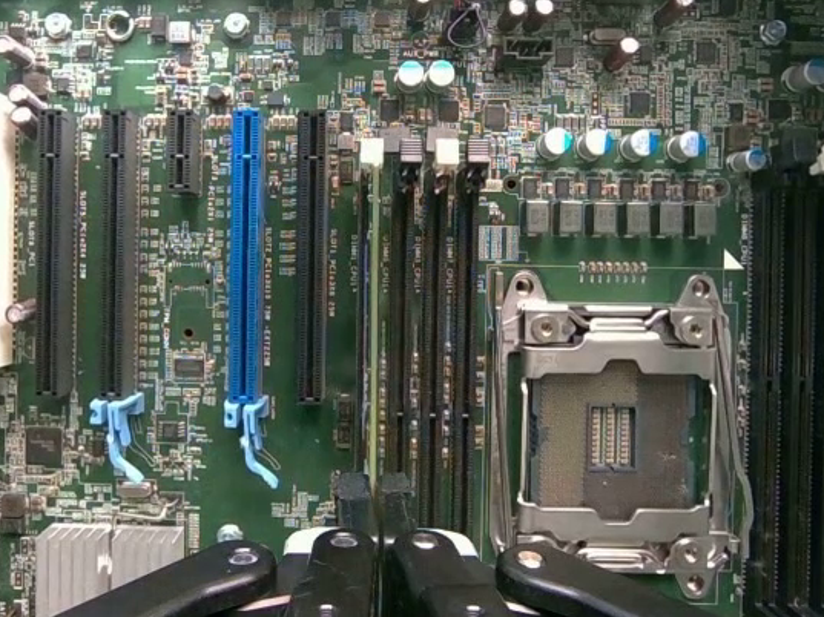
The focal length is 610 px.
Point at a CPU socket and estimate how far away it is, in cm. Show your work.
Pixel: (614, 425)
Edge pixels: (492, 432), (735, 437)
Size in the image = √((735 - 492)² + (437 - 432)²) = 243 px
True size ≈ 7.8 cm
Depth = focal length · true size / size in the image = 610 · 7.8 / 243 = 19.6 cm
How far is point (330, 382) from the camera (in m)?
0.19
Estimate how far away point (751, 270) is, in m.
0.19
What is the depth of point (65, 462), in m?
0.20
